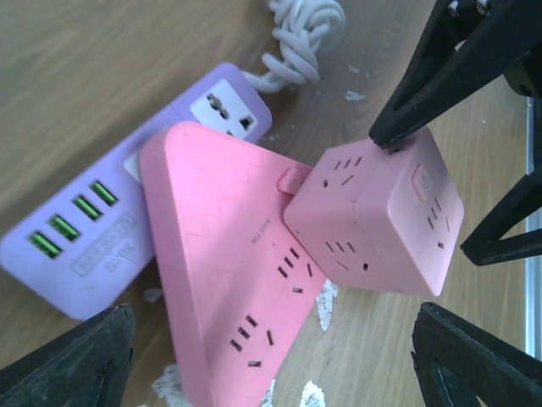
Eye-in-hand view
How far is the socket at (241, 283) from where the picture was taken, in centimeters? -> 15.2 centimeters
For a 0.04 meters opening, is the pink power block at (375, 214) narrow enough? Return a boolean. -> false
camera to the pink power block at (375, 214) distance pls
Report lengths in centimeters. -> 12.9 centimeters
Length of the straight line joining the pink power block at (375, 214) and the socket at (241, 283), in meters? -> 0.067 meters
